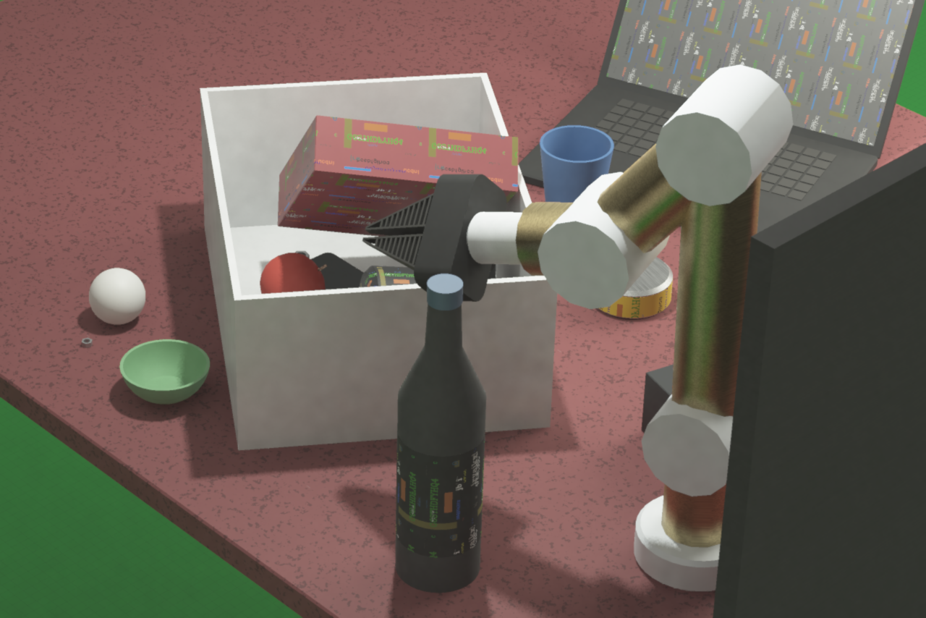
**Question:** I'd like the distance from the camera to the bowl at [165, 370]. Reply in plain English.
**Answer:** The camera is 2.62 m from the bowl at [165, 370].

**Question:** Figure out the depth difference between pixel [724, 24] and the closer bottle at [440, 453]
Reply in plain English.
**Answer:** Pixel [724, 24] is farther by 0.79 m.

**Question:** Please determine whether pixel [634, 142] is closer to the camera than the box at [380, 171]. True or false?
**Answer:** False.

